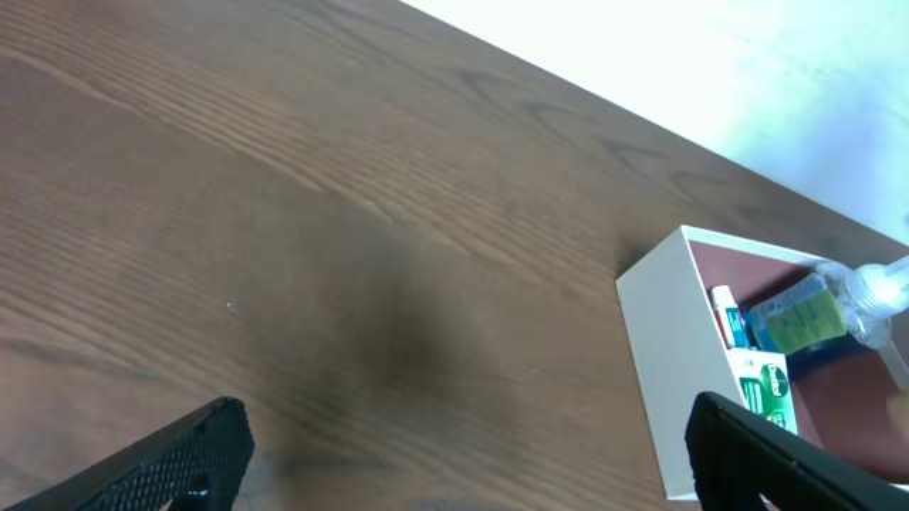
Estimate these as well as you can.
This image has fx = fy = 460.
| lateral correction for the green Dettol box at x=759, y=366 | right |
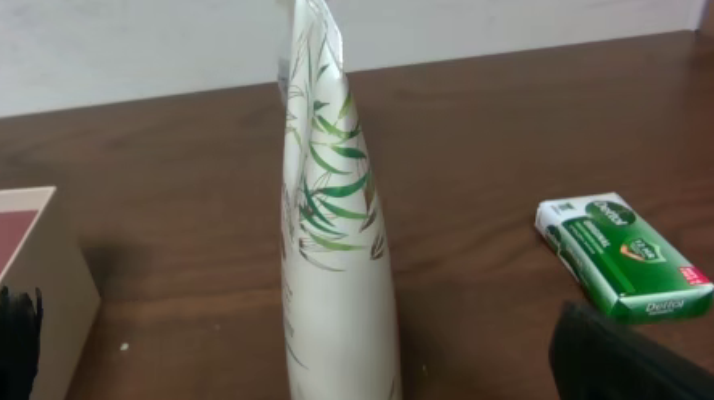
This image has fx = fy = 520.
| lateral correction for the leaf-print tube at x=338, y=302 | right |
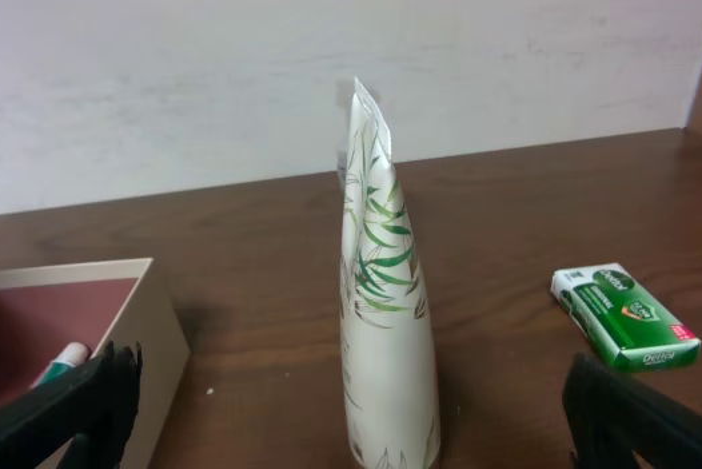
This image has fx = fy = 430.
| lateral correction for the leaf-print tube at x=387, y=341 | right |
